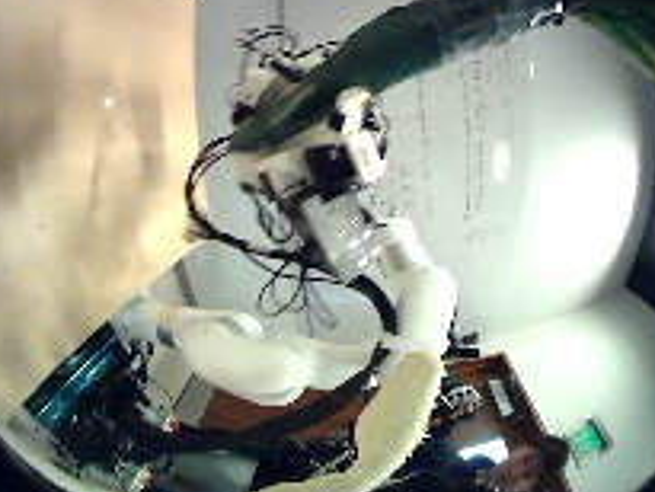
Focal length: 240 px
What's the z-distance of the spot at (257,81) from the camera in inches? Number only. 6.7
So how far away from us is the spot at (317,20) in this picture in inches? Number only. 29.4
How much distance separates the camera from the spot at (375,174) in inches? Number only. 5.9
What's the 3D distance the spot at (356,91) to the spot at (375,174) in inches? Number only. 2.2
Please estimate how far the spot at (317,20) lies from the spot at (257,81). [inches] Number only. 39.7
